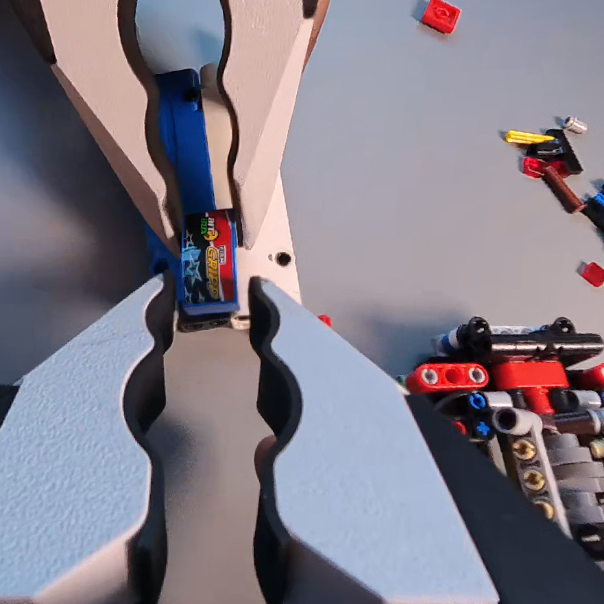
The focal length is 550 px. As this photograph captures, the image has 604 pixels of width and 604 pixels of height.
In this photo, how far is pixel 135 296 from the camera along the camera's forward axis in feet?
0.383

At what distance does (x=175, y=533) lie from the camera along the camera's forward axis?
5.97 inches

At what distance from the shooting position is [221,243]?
16.0 cm

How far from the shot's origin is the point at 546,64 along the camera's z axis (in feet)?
1.015

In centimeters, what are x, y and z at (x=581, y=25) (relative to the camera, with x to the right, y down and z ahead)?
(14.4, -14.7, 33.5)

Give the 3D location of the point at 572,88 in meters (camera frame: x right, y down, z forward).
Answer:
(0.129, -0.105, 0.307)

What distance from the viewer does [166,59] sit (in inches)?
9.00

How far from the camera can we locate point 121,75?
14.1 centimetres

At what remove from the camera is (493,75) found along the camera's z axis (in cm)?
29.2

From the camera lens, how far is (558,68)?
1.022 ft

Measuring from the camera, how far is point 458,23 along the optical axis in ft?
0.992
